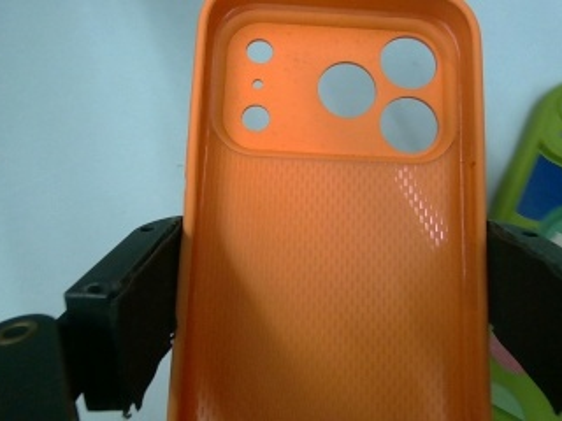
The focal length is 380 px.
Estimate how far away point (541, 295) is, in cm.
6.8
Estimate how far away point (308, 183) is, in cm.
9.0
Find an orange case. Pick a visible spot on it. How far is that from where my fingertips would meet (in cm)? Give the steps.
Where the fingertips would meet: pixel (323, 232), depth: about 11.2 cm
Orange case: pixel (332, 307), depth: about 8.7 cm
Ahead = object depth - fingertip depth = 8.7 - 11.2 = -2.5 cm
Right of the fingertips: about 0.0 cm
Down from the fingertips: about 1.6 cm
Straight-line distance = sqrt(ahead^2 + right^2 + down^2) = sqrt((-2.5)^2 + 0.0^2 + 1.6^2) = 3.0 cm
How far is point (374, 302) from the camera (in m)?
0.087
